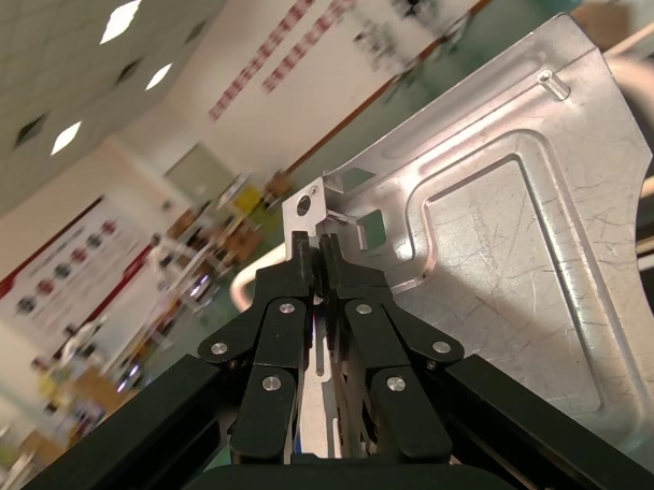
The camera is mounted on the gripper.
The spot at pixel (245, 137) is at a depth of 865.4 cm.
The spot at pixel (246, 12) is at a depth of 771.3 cm.
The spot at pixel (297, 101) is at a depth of 839.2 cm.
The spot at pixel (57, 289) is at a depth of 613.5 cm.
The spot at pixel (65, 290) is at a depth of 618.3 cm.
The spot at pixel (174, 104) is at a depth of 840.0 cm.
